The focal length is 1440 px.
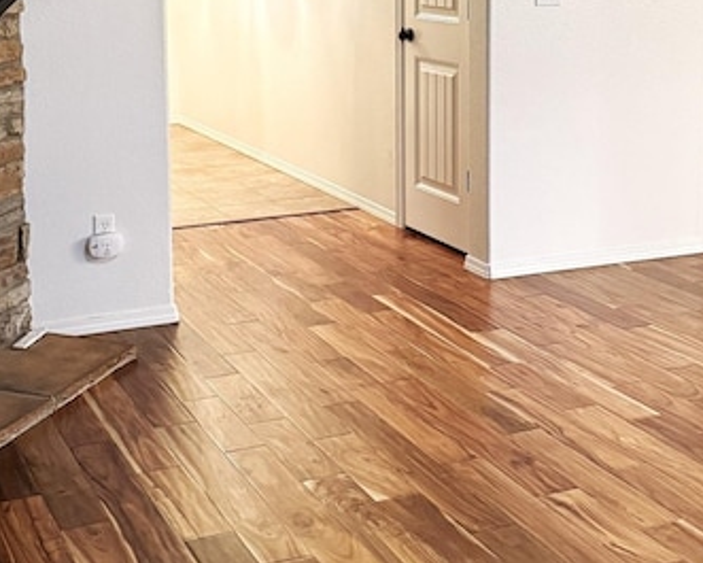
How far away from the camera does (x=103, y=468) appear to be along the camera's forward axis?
3653 mm

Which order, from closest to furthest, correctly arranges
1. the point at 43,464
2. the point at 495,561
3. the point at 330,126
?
1. the point at 495,561
2. the point at 43,464
3. the point at 330,126

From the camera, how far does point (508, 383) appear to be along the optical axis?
171 inches

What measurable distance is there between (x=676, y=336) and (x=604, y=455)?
3.93ft

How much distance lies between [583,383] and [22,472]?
66.8 inches

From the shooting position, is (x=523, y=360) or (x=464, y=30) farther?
(x=464, y=30)

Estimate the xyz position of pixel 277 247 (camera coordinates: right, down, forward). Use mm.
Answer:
(-318, -145, 6156)

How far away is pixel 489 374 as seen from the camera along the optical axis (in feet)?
14.5

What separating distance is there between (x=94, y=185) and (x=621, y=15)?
86.3 inches

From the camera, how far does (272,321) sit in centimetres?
500

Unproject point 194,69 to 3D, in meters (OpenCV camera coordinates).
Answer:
(-1.06, -1.44, 9.73)

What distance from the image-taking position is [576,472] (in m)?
3.63

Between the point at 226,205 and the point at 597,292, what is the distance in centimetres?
233

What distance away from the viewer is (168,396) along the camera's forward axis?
4.21m

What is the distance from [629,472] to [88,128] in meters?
2.13

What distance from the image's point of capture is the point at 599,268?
5768mm

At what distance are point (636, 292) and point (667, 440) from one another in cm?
161

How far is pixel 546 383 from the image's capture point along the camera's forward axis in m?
4.34

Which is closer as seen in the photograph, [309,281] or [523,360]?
[523,360]

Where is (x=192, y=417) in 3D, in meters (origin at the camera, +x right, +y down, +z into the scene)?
(-0.45, 0.38, 4.03)

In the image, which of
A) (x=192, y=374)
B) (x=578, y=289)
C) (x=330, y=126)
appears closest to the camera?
(x=192, y=374)

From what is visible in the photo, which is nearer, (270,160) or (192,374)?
(192,374)

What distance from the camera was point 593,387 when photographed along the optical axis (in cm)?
431
